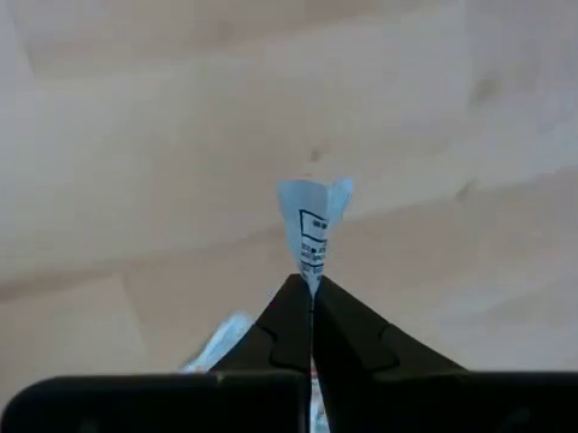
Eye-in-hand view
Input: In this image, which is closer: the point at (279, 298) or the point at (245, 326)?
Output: point at (279, 298)
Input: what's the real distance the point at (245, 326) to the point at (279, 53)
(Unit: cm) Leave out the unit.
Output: 14.1
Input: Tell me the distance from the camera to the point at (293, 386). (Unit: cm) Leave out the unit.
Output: 3.4
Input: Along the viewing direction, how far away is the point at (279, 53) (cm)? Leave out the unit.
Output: 17.3
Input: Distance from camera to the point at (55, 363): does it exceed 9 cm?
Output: yep
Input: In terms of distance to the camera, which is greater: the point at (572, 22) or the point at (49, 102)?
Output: point at (572, 22)
